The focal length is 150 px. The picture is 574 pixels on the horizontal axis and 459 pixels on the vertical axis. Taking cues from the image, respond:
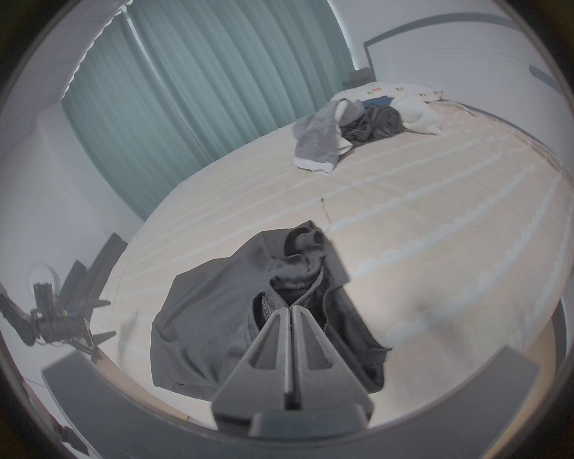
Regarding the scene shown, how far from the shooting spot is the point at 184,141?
1.31 metres

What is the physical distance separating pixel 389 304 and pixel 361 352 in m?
0.05

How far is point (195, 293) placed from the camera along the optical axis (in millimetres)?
192

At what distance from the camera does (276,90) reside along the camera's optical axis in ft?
3.62

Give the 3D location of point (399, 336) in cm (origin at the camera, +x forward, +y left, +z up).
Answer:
(10.0, -9.8, -9.3)

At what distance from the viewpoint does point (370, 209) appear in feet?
0.69

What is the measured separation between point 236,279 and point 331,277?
4.67 inches

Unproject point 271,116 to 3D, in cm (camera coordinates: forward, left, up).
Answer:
(126.9, 14.4, 108.0)

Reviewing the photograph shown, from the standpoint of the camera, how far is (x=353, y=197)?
0.24 metres

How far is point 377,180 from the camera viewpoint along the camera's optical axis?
0.25 m

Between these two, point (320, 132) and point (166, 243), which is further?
point (166, 243)

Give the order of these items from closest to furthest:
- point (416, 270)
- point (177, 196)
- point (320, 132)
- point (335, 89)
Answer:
1. point (416, 270)
2. point (320, 132)
3. point (177, 196)
4. point (335, 89)

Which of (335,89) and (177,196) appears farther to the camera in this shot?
(335,89)

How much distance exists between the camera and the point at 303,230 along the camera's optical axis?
185mm

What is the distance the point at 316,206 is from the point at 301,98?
4.873 feet

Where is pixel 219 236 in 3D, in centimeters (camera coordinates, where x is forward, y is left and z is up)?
(32.2, 14.6, -1.4)

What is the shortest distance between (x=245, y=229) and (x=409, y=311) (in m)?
0.28

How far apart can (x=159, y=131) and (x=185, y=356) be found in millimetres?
2008

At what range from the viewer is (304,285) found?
149 millimetres

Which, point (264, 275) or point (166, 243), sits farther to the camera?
point (166, 243)

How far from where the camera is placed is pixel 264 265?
193mm

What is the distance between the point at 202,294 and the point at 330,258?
177mm

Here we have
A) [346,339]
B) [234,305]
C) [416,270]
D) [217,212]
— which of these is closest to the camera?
[346,339]
